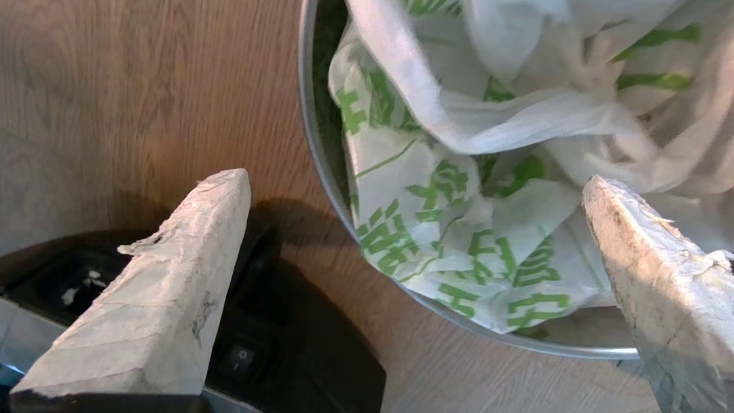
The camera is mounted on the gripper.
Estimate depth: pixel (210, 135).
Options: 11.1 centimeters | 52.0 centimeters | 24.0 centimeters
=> 52.0 centimeters
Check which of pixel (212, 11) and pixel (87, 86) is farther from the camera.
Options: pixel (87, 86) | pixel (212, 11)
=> pixel (87, 86)
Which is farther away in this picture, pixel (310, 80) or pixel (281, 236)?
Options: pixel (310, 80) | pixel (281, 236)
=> pixel (281, 236)
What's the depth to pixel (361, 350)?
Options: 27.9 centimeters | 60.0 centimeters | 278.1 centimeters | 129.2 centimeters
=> 60.0 centimeters
